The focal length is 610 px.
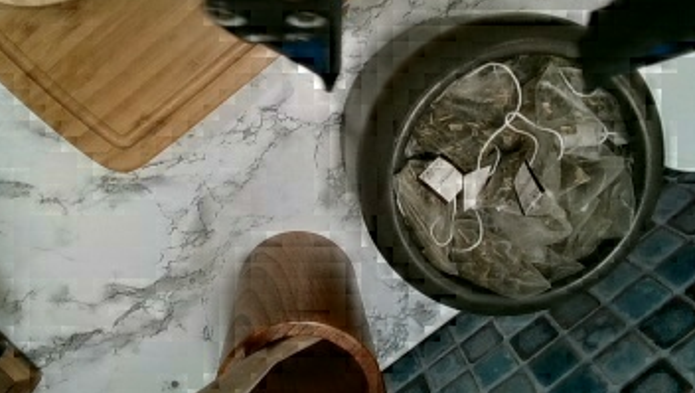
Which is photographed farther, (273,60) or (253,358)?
(273,60)

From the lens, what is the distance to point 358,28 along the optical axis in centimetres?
41.5

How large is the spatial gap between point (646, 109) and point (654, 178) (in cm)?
3.5

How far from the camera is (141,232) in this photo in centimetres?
44.0

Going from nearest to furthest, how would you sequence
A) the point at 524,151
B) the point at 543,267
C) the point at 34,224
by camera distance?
the point at 524,151, the point at 543,267, the point at 34,224

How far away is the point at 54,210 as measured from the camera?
16.99 inches

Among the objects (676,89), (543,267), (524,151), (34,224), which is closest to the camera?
(524,151)

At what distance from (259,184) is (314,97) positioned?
74 mm

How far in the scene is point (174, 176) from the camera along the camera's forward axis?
0.431m

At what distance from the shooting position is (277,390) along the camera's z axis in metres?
0.384

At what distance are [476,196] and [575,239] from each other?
0.059 m

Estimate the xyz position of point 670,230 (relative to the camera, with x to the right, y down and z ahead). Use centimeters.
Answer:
(21.6, 2.2, 40.9)

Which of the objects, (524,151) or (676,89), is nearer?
(524,151)

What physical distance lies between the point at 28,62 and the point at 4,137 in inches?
2.40

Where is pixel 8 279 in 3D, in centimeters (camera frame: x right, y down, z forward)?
(-24.5, 6.0, 44.3)

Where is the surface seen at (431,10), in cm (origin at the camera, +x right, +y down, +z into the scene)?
(5.7, -12.7, 41.7)

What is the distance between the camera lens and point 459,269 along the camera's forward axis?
316mm

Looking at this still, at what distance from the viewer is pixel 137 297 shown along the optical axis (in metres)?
0.452

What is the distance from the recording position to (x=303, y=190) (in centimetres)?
44.1

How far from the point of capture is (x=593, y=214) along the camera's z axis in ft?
1.002

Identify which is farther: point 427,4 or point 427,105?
point 427,4

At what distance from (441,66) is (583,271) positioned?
13.2cm

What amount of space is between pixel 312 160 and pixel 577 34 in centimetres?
20.3
